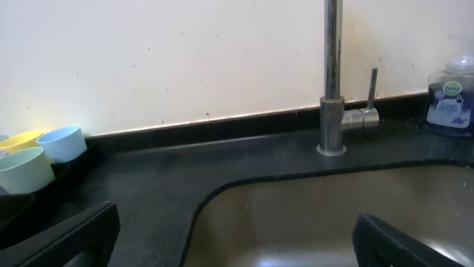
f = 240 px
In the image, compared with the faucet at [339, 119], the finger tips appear lower.
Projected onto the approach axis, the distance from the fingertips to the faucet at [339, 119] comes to 27.3cm.
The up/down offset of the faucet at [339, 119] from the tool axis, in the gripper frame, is 7.8cm down.
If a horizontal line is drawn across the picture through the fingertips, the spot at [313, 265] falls below it.
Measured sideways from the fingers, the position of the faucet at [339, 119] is 15.4cm to the right.
